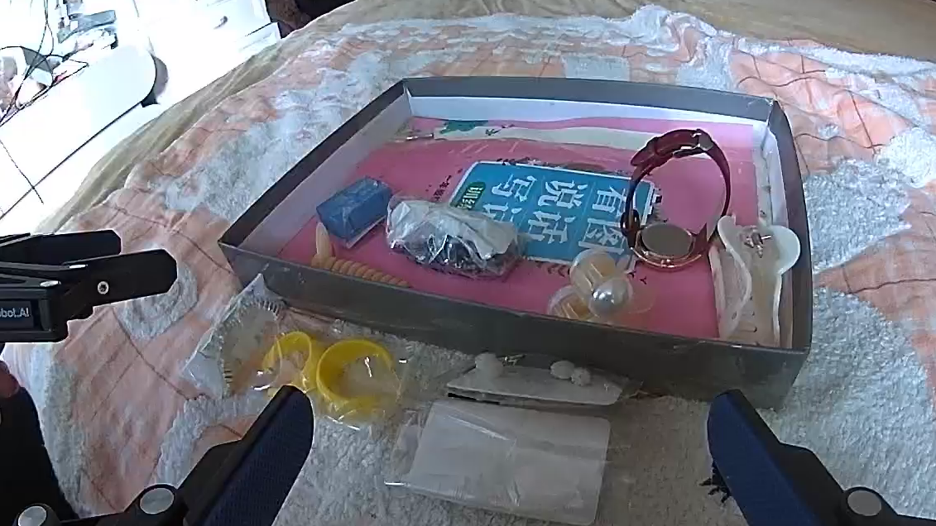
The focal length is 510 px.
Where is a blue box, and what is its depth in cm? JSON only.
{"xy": [353, 208], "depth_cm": 28.8}
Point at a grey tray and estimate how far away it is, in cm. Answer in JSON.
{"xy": [515, 324], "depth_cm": 20.1}
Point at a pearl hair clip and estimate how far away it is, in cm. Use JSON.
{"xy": [532, 378], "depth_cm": 19.6}
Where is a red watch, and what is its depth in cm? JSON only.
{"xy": [671, 201], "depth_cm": 29.4}
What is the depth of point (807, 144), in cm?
32.1
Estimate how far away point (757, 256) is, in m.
0.202
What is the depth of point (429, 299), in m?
0.211
